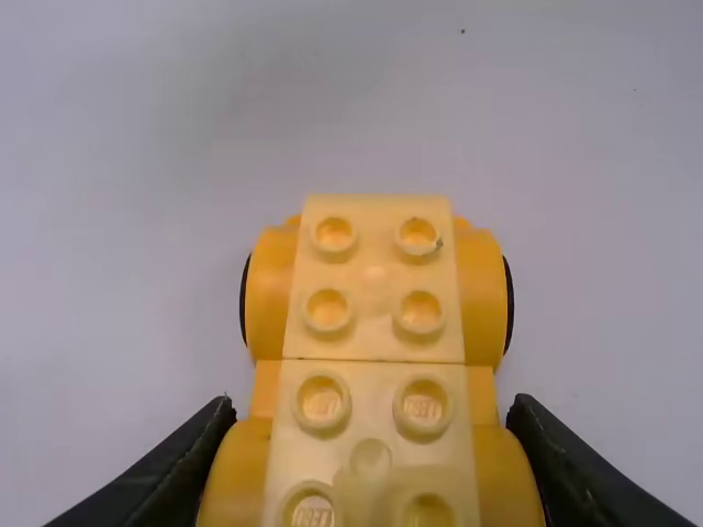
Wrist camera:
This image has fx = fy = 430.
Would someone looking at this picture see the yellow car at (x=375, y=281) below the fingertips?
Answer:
no
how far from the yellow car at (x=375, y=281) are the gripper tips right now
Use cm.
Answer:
3.4
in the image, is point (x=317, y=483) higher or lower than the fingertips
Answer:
lower
